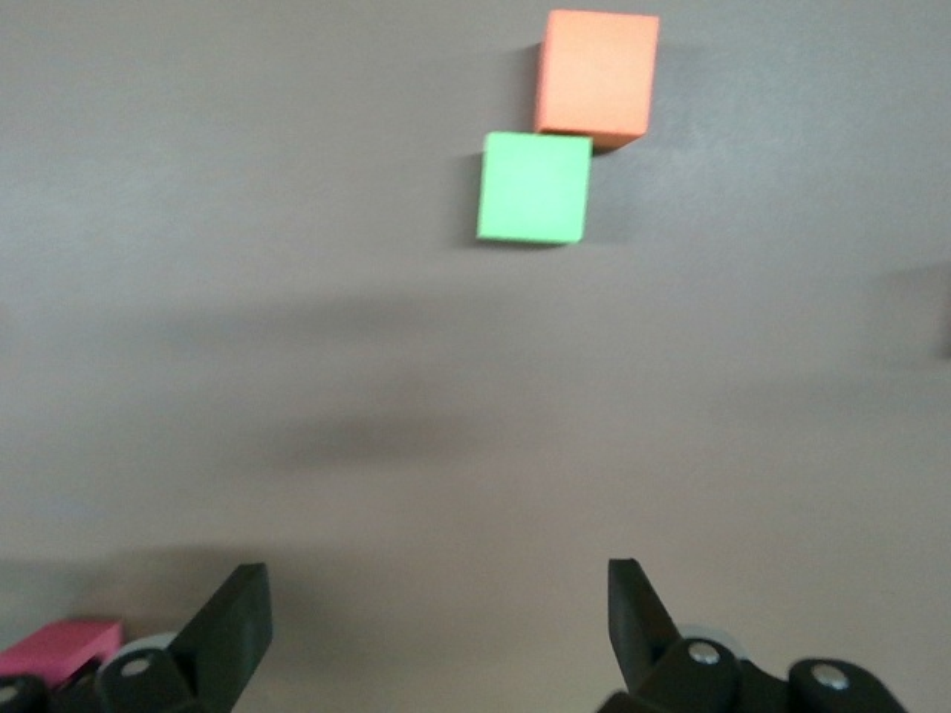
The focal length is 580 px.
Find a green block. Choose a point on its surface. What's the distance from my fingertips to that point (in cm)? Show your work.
Where the fingertips would meet: at (441, 568), depth ≈ 16.4 cm
Green block: at (534, 187), depth ≈ 34.5 cm
Forward = object depth - fingertip depth = 34.5 - 16.4 = 18.1 cm
Right of the fingertips ≈ 4.4 cm
Down from the fingertips ≈ -16.2 cm
Distance = √(forward² + right² + down²) = √(18.1² + 4.4² + (-16.2)²) = 24.7 cm
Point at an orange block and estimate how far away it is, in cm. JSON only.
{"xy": [598, 75], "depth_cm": 32.7}
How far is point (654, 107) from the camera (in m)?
0.381
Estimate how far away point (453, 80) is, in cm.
38.3
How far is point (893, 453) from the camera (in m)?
0.428
